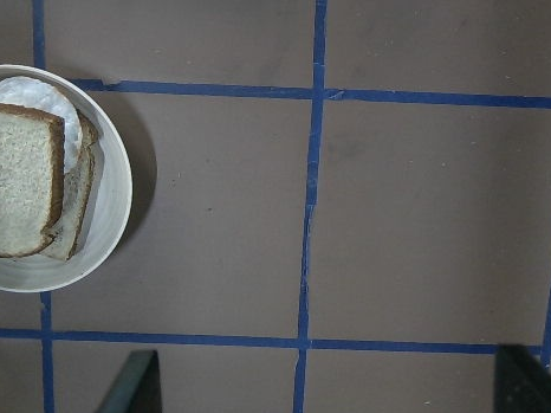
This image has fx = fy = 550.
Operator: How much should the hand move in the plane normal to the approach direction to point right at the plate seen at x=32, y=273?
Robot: left 0.243 meters and down 0.084 meters
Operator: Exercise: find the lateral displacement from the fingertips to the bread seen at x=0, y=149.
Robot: left 0.242 meters
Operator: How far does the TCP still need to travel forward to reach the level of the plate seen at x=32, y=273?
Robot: 0.337 meters
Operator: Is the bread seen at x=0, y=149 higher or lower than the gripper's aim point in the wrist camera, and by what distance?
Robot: up 0.035 meters
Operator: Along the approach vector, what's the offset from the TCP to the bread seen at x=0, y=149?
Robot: 0.292 meters
